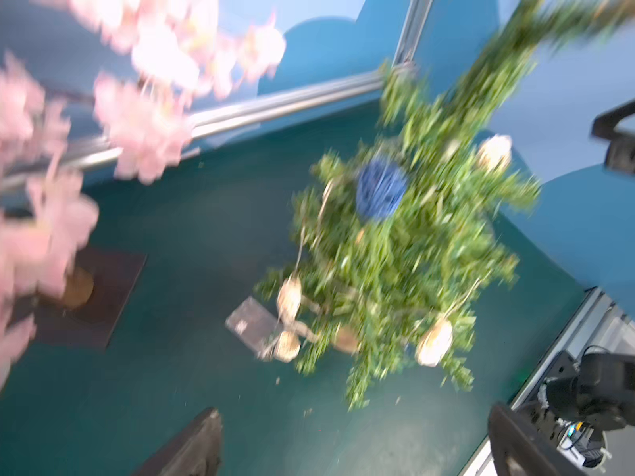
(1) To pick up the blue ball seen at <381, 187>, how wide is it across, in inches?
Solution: 1.1 in
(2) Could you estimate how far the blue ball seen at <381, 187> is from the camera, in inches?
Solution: 5.8 in
